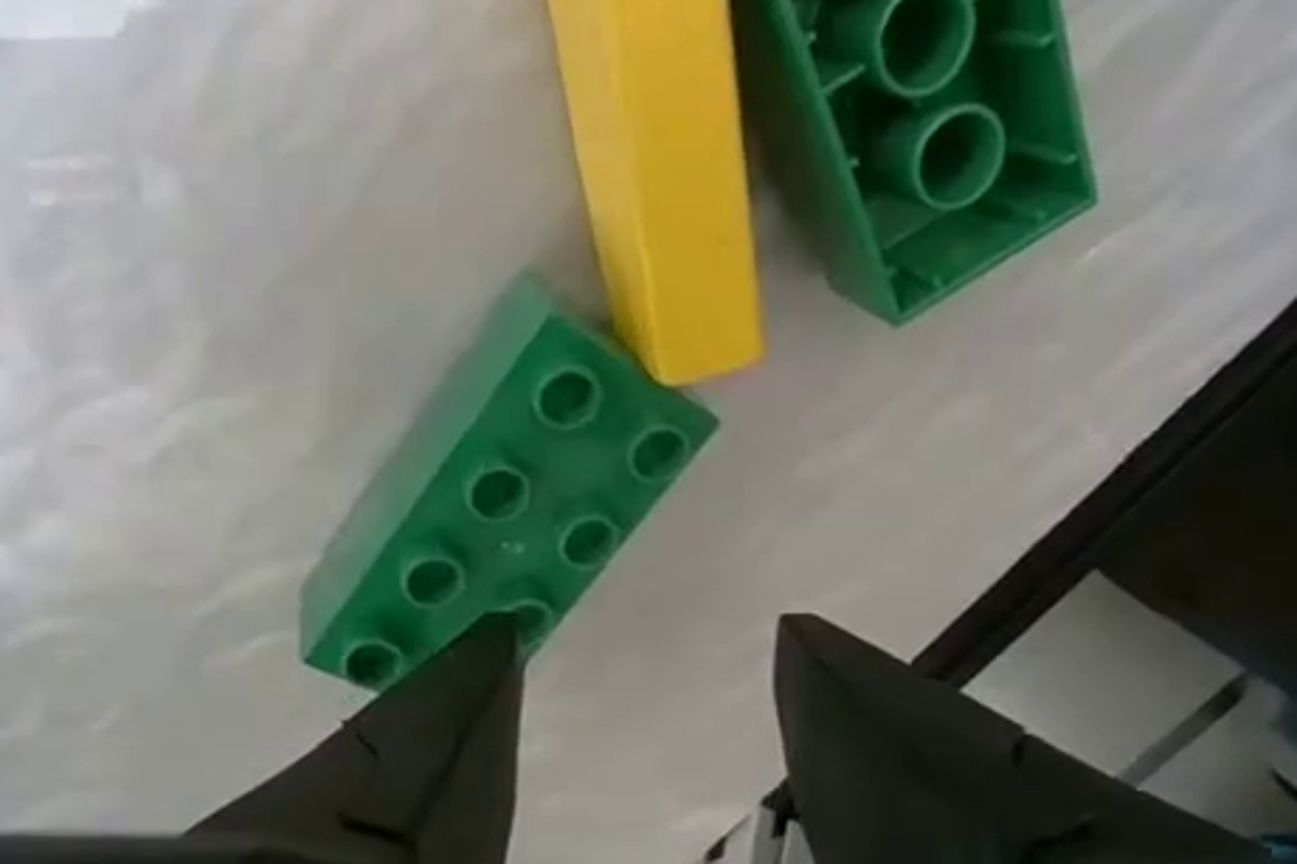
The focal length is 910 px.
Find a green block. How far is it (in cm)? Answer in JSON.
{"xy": [550, 443], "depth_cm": 12.3}
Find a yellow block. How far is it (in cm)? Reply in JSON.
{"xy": [645, 40], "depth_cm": 9.6}
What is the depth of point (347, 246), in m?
0.125
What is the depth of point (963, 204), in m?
0.117
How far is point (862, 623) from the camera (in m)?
0.183
